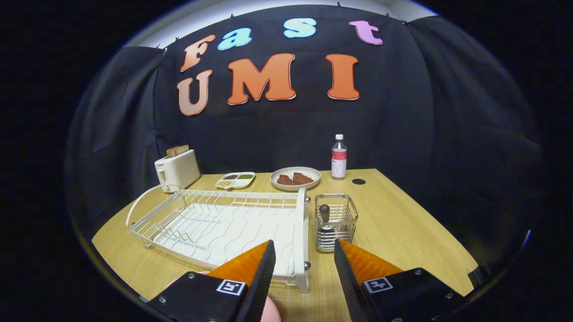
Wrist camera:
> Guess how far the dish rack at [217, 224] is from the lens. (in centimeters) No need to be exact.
35 cm.
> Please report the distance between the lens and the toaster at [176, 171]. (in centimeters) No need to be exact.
54 cm.
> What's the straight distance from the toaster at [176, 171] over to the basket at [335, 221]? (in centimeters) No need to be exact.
60 cm.
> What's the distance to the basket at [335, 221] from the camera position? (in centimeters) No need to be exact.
22 cm.
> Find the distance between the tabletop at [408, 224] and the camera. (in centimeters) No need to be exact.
27 cm.
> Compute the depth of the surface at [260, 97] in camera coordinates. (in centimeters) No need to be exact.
71 cm.
